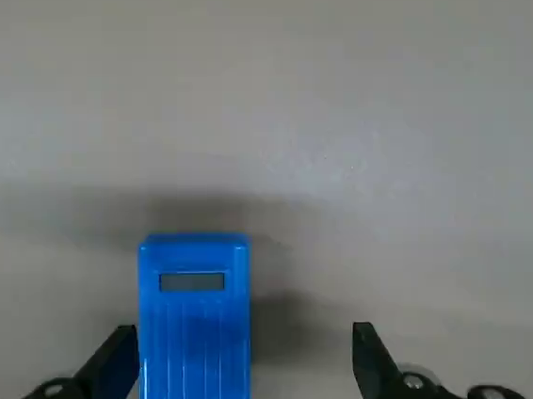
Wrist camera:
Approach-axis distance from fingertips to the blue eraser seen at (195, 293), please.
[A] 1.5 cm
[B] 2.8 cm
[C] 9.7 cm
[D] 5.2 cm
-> [A] 1.5 cm
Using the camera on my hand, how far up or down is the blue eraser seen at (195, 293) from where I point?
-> Up 0.9 cm
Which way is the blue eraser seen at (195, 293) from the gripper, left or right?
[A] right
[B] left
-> [B] left
